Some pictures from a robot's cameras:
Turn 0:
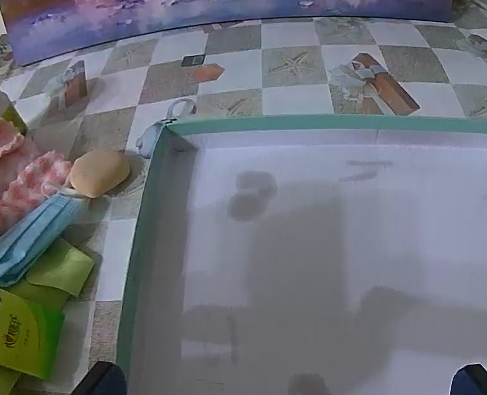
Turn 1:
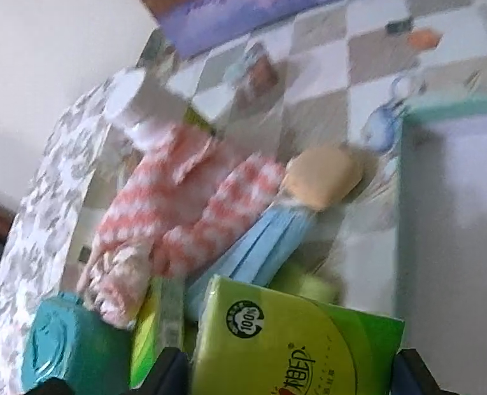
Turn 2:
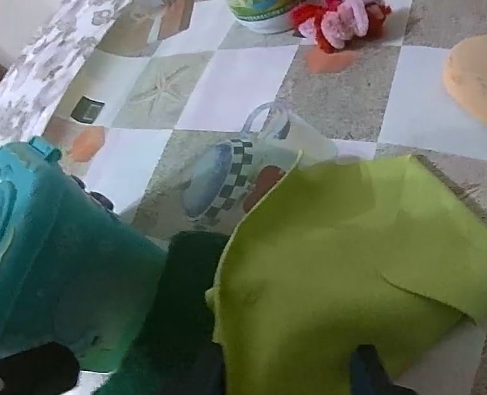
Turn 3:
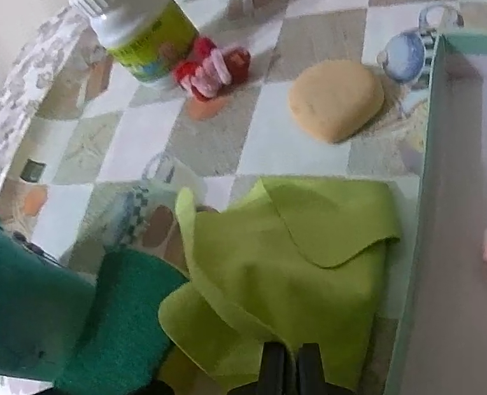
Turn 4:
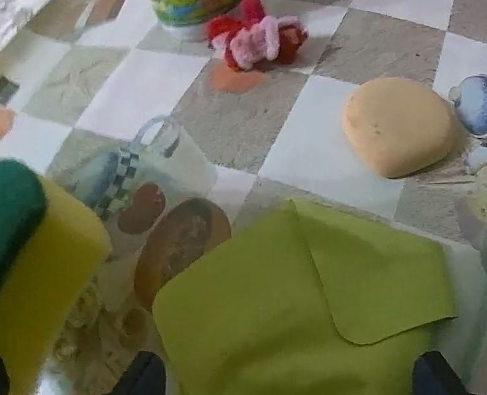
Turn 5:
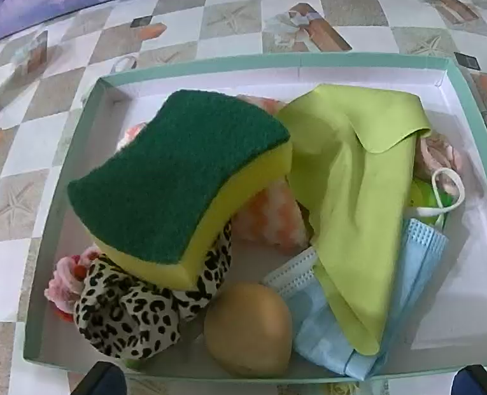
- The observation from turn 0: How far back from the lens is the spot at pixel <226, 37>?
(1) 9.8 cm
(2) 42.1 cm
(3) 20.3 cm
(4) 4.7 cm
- 2
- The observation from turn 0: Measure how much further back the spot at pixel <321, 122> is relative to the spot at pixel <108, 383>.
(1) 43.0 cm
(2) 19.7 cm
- 2
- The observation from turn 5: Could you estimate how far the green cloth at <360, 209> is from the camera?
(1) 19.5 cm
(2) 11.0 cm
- 1
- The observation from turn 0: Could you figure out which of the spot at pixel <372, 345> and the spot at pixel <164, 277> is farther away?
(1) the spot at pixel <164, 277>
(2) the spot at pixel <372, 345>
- 1
